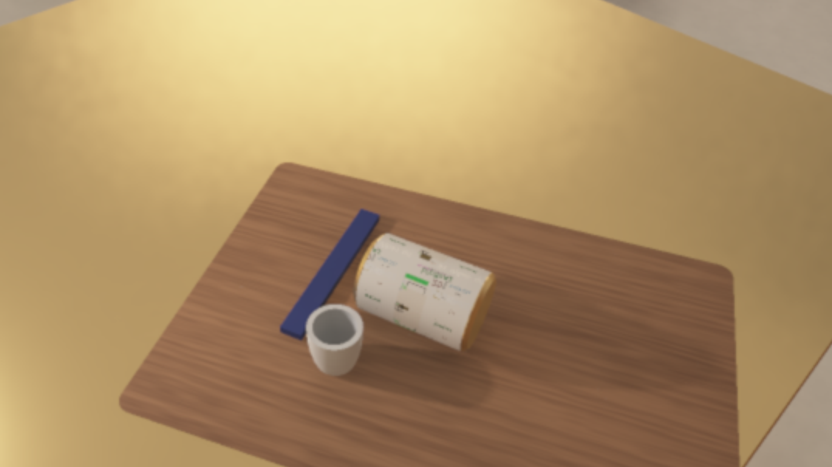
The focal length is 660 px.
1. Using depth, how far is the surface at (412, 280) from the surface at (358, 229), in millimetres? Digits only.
142
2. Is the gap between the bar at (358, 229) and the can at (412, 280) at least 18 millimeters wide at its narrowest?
yes
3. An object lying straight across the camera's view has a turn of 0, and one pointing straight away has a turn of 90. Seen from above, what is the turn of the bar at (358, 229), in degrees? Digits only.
68
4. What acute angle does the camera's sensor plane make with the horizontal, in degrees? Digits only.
45
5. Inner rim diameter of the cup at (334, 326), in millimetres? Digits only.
38
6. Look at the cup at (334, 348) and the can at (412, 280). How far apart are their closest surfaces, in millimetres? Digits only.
19
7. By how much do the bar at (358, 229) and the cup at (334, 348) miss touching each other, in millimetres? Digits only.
16
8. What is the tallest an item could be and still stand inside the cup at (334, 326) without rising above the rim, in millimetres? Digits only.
43
